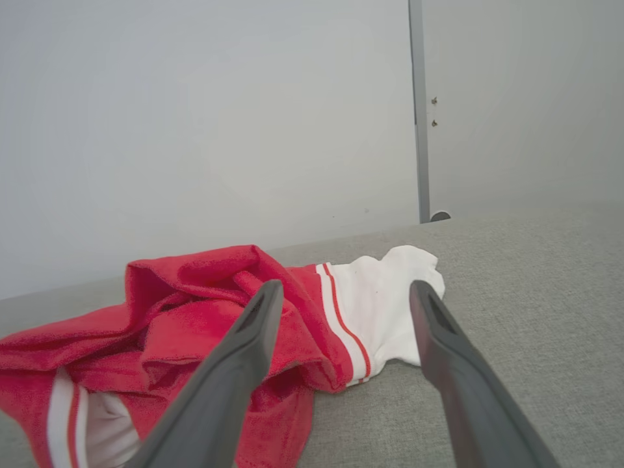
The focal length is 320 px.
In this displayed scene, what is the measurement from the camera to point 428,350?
0.08 meters

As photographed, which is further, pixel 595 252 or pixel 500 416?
pixel 595 252

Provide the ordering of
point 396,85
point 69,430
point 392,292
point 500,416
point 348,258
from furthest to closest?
point 396,85, point 348,258, point 392,292, point 69,430, point 500,416

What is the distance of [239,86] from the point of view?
0.54 metres

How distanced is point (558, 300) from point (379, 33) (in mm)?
463

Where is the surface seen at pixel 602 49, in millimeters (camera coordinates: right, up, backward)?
(510, 329, -524)

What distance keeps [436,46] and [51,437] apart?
668mm

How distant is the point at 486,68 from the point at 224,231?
55.7cm

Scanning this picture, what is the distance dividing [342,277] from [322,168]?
0.33 m

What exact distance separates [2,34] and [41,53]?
0.195 feet

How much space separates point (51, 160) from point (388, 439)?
2.274 feet

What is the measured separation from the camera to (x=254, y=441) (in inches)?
6.01

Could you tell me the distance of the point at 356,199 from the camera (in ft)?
1.97

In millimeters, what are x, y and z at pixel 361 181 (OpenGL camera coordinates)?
(89, 96, -587)

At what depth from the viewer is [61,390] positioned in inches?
6.75

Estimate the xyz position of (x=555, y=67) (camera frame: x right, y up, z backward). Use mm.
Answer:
(431, 298, -543)

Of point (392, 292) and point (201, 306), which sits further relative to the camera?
point (392, 292)

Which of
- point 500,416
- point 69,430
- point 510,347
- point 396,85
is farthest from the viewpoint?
point 396,85

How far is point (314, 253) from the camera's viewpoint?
383 mm

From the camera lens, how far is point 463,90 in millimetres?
572

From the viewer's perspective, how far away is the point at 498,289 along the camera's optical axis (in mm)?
249

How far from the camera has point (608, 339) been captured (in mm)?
185

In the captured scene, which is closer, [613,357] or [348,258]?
[613,357]
